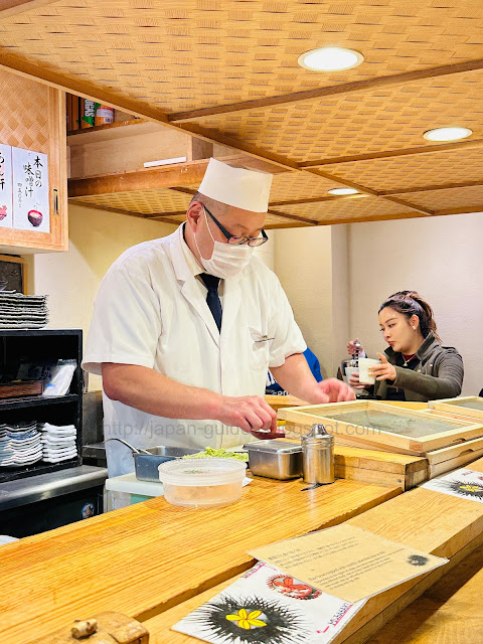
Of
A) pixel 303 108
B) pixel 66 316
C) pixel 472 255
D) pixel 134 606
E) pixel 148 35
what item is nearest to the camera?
pixel 134 606

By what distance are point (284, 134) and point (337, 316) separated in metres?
4.30

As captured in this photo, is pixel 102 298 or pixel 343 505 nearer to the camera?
pixel 343 505

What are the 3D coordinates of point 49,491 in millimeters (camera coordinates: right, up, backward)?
(-941, -832, -3234)

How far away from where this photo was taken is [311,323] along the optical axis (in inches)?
249

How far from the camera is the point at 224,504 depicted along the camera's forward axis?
5.15 ft

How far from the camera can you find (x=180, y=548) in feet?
4.16

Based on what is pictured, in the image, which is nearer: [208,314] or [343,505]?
[343,505]

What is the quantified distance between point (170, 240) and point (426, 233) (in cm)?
400

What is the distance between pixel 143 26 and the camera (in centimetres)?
135

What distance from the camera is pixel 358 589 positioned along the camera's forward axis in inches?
40.9

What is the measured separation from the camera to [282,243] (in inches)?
253

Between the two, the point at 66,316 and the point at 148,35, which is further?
the point at 66,316

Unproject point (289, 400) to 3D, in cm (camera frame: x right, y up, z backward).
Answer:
(28, -47, -393)

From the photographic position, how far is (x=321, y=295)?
6254 mm

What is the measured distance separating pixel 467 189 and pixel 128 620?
109 inches

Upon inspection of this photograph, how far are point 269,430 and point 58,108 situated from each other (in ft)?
7.39

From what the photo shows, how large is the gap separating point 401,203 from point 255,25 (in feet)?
7.49

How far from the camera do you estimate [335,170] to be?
2.67m

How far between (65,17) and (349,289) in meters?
5.46

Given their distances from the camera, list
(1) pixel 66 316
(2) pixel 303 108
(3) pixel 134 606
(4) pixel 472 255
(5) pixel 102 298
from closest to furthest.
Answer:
(3) pixel 134 606
(2) pixel 303 108
(5) pixel 102 298
(1) pixel 66 316
(4) pixel 472 255

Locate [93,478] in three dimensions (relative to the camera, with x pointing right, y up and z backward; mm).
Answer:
(-785, -828, -3486)

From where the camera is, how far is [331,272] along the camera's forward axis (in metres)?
6.20
